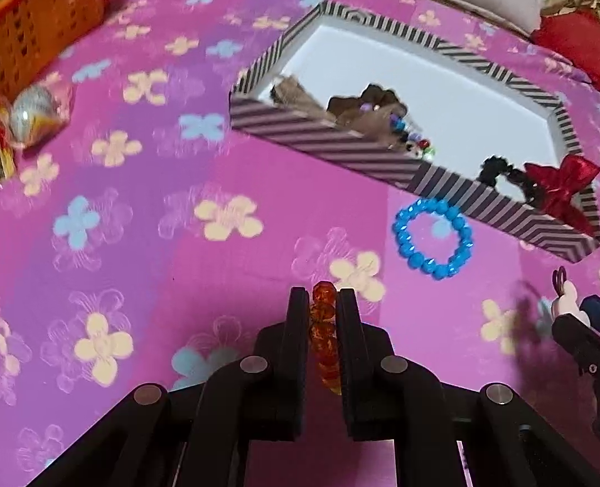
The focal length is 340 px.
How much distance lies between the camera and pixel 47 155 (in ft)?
0.742

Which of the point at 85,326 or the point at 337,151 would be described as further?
the point at 337,151

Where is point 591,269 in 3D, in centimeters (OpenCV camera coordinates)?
(27.2, 3.1, 23.6)

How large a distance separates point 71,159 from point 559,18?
3.623 ft

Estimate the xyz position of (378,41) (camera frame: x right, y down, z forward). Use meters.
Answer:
(0.093, -0.243, 0.355)

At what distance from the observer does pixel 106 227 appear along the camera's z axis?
0.204m

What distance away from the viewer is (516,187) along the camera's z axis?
10.57 inches

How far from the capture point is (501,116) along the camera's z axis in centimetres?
32.2

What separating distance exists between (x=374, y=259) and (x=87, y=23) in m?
0.454

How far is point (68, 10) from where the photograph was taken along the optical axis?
0.271 m

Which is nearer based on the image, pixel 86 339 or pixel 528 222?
pixel 86 339

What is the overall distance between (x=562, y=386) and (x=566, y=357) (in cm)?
2.5

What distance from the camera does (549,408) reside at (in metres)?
0.172

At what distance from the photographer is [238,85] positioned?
23.3 cm

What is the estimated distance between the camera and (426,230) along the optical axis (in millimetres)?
233

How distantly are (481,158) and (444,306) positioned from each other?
6.22 inches

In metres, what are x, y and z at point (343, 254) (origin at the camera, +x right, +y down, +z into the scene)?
(0.027, 0.007, 0.217)

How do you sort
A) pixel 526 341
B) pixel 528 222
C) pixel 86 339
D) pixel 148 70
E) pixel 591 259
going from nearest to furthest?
1. pixel 86 339
2. pixel 526 341
3. pixel 528 222
4. pixel 591 259
5. pixel 148 70

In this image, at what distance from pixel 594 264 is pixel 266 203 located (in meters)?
0.309

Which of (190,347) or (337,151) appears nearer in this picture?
(190,347)

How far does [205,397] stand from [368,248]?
6.73 inches

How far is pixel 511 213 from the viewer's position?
221 millimetres

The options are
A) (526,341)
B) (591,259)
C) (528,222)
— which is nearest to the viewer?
(526,341)
